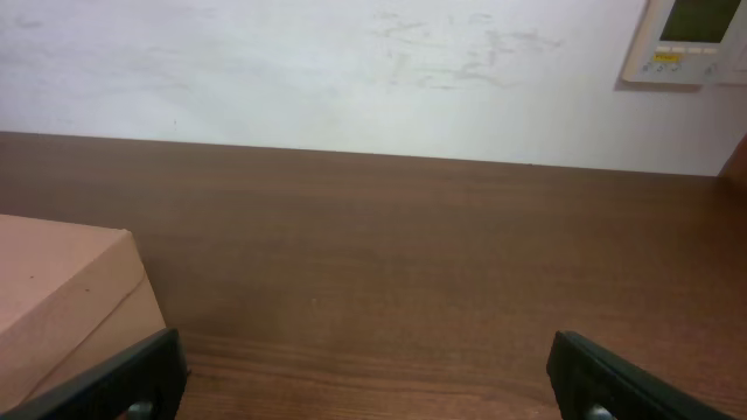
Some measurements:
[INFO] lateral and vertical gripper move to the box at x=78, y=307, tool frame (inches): left: 6.5, then down: 2.7
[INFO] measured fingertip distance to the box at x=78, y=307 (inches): 8.0
